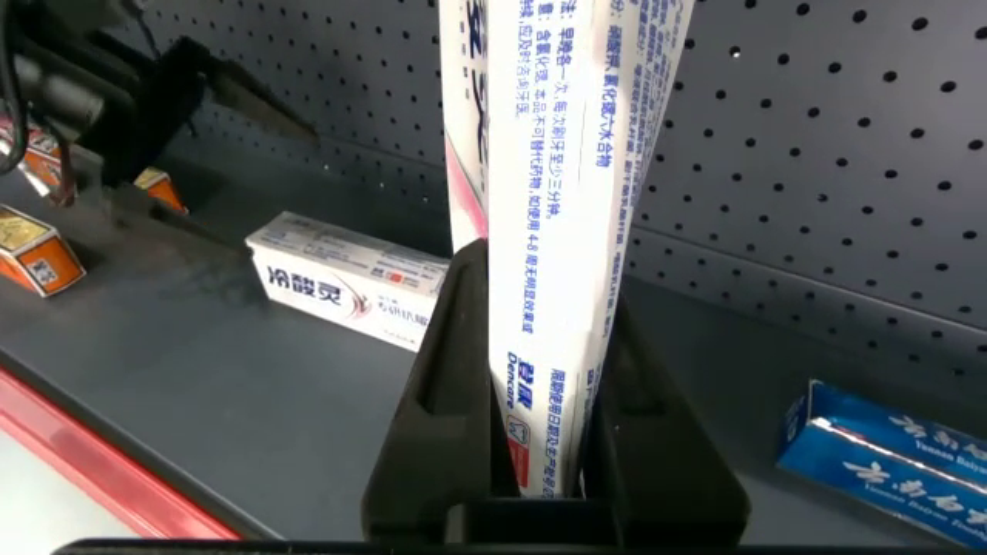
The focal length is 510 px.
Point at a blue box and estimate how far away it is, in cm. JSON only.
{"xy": [893, 447], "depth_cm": 28.1}
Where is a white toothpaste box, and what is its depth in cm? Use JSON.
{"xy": [347, 281], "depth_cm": 37.1}
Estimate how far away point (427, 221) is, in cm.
48.1
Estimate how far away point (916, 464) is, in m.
0.276
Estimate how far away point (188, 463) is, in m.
0.322
